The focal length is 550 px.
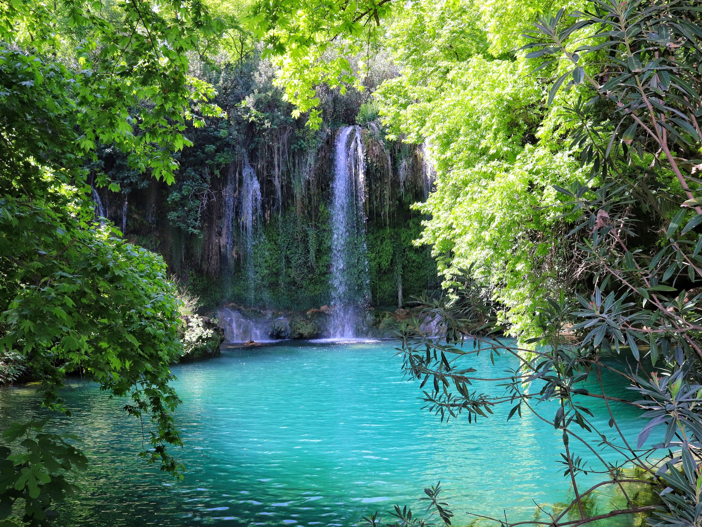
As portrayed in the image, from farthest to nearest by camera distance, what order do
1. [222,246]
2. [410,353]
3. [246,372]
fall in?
[222,246], [246,372], [410,353]

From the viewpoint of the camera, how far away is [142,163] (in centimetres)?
467

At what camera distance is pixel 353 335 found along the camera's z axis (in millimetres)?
21942

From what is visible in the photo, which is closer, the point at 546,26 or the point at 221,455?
the point at 546,26

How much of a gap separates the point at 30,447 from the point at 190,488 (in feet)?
13.3

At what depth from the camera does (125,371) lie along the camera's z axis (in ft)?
12.4

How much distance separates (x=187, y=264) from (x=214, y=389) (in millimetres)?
11914

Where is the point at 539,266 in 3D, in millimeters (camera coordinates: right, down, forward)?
(3300, 48, 9789)

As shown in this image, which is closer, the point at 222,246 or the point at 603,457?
the point at 603,457

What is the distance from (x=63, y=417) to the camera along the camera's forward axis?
9359 mm

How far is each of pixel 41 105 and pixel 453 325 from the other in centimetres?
330

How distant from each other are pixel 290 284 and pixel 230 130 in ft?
22.3

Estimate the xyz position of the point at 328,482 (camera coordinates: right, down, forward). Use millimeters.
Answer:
(-255, 2512, 6360)

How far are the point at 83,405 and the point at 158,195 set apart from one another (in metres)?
13.9

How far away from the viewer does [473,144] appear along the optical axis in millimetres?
11315

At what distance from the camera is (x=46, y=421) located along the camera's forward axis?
8.75ft

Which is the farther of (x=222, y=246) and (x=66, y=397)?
(x=222, y=246)

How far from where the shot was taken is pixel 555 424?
231 cm

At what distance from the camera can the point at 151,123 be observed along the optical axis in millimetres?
4043

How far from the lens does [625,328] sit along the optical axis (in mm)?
2119

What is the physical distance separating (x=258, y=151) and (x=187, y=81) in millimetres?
18313

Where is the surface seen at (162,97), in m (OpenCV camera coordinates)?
(-1.36, -1.20, 3.98)

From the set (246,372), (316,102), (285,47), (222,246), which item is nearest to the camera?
(285,47)
